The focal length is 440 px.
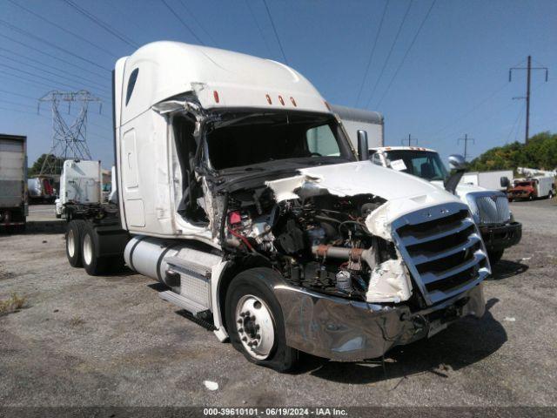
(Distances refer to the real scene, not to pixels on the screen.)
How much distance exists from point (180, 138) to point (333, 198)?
8.02 ft

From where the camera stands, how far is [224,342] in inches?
190

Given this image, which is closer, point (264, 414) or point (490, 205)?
point (264, 414)

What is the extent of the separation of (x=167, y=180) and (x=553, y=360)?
4605 millimetres

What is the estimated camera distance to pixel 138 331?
17.6ft

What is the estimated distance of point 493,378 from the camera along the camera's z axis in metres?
3.80

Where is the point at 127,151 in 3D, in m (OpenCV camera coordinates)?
(-2.30, -0.88, 6.65)

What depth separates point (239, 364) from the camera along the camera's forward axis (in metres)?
4.23

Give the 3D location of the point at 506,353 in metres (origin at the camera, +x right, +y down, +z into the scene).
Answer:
(2.24, 1.43, 4.31)

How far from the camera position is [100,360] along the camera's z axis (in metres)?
4.50

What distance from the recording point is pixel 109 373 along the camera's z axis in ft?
13.7

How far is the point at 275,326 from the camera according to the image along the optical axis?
3850 millimetres

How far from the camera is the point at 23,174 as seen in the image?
1664cm

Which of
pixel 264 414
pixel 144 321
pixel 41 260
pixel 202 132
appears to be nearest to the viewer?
pixel 264 414

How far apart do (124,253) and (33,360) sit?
291 cm

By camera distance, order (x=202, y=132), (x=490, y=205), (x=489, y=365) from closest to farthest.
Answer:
(x=489, y=365)
(x=202, y=132)
(x=490, y=205)

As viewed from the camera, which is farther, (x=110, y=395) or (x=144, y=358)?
(x=144, y=358)

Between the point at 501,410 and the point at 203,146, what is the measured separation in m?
3.72

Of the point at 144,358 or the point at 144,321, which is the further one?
the point at 144,321

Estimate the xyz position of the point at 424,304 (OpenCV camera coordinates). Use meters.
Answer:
(1.17, 0.77, 3.52)

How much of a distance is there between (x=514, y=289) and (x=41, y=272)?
8.86 metres

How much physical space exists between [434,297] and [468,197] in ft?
12.6

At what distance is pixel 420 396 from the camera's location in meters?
3.52
